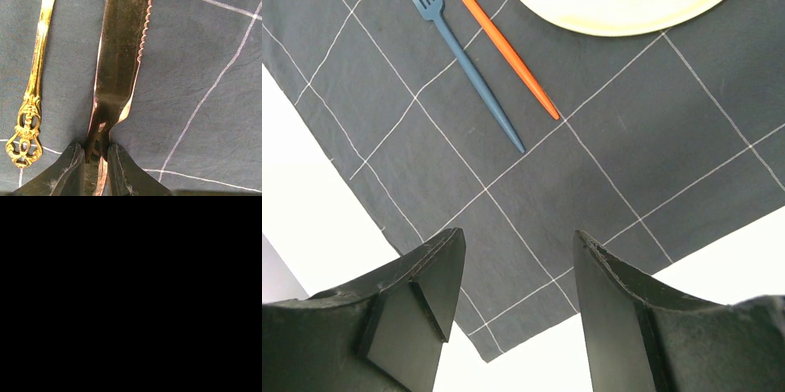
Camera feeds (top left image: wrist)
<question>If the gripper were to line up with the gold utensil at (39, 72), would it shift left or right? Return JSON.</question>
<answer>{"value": "left"}</answer>
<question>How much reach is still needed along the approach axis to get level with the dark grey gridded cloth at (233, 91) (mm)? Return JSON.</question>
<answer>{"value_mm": 12}</answer>
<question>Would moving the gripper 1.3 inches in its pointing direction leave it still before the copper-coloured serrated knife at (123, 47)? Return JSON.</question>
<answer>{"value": false}</answer>
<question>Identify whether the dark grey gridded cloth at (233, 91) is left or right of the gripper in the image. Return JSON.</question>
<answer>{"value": "right"}</answer>
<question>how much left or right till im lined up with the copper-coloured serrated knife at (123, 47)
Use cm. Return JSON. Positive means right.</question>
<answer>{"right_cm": 1.2}</answer>
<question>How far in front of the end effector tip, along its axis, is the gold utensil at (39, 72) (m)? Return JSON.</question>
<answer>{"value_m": 0.013}</answer>
